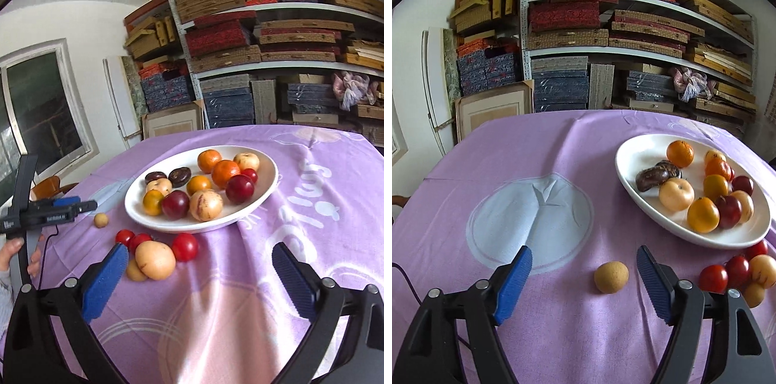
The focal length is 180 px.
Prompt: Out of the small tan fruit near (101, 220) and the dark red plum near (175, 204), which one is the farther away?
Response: the small tan fruit

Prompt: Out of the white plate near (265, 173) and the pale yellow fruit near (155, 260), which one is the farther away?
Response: the white plate

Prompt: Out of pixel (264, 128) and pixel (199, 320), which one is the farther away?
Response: pixel (264, 128)

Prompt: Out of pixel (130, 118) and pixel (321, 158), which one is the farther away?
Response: pixel (130, 118)

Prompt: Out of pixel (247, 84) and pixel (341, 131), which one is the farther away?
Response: pixel (247, 84)

